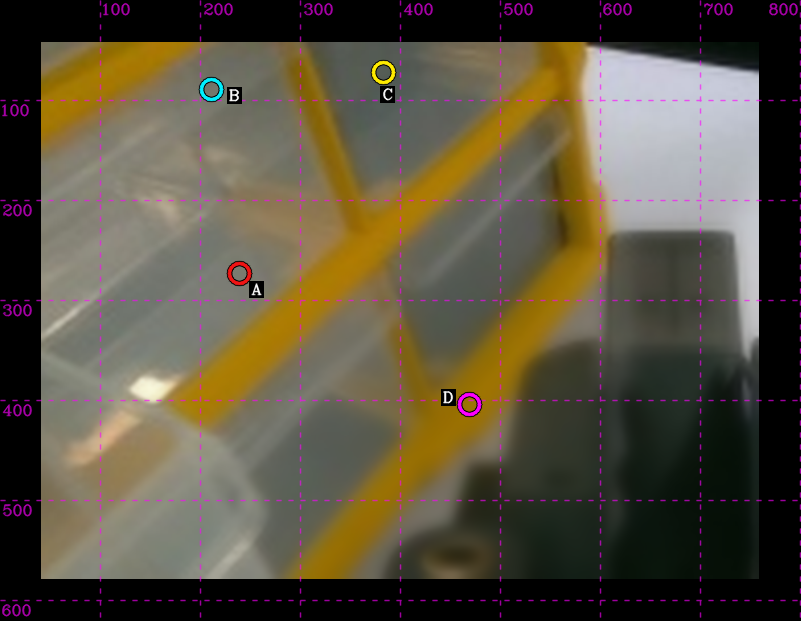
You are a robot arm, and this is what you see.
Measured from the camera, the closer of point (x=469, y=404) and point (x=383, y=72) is point (x=383, y=72).
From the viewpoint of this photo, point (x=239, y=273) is 10.9 in away.
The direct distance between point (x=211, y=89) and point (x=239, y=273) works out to 2.3 in.
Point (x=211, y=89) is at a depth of 9.5 in.
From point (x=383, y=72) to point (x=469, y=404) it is 5.5 in.
